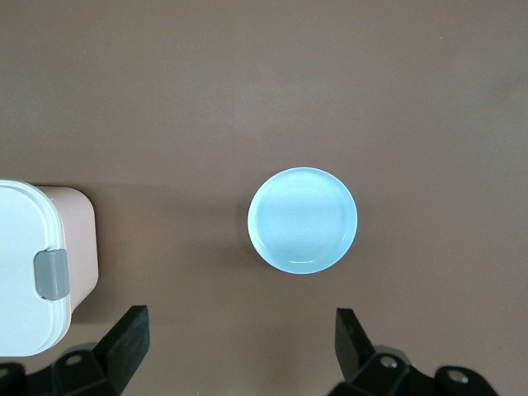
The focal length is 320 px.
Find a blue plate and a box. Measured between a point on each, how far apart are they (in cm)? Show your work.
Blue plate: pixel (302, 220), depth ≈ 54.9 cm
Box: pixel (33, 272), depth ≈ 40.0 cm
Gap in the image plane ≈ 36.1 cm
Depth gap = 54.9 - 40.0 = 14.9 cm
Total distance = √(gap in the image plane² + depth gap²) = √(36.1² + 14.9²) = 39.1 cm
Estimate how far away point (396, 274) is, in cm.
56.8
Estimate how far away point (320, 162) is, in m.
0.536
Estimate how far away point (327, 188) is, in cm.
54.0
